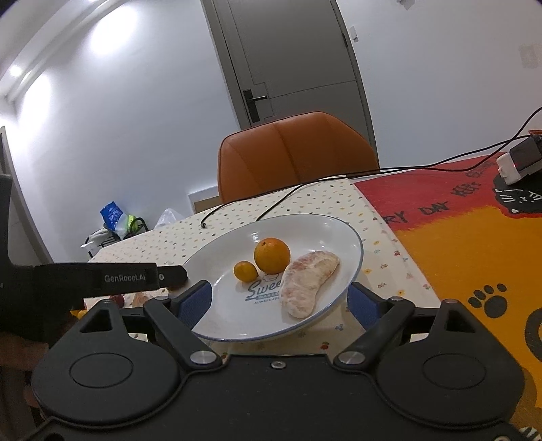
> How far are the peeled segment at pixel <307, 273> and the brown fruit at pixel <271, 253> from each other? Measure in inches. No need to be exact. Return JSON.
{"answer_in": 2}
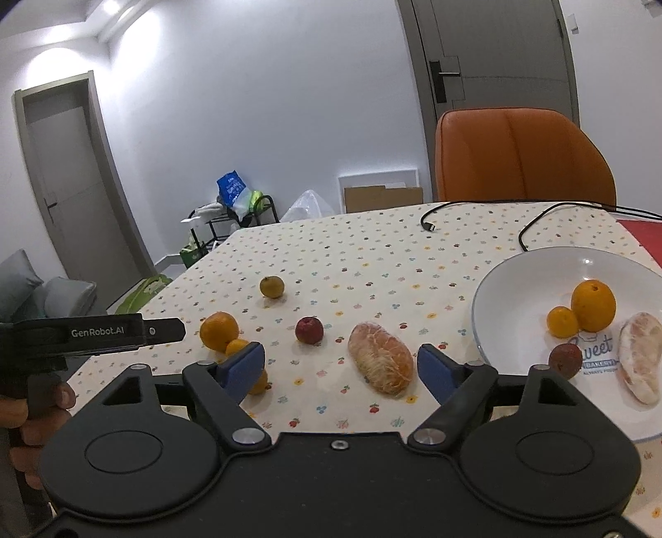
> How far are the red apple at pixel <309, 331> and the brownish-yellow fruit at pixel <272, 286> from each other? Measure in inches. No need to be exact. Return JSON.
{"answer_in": 4}
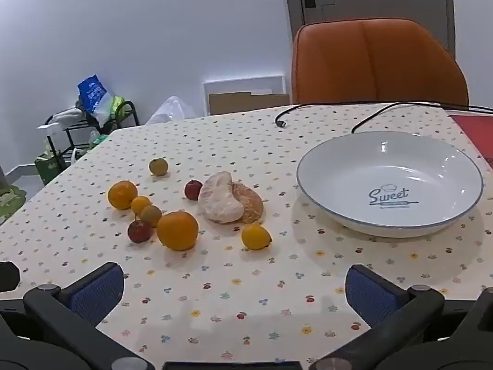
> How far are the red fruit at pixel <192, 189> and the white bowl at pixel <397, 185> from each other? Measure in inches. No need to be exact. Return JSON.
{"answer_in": 10}
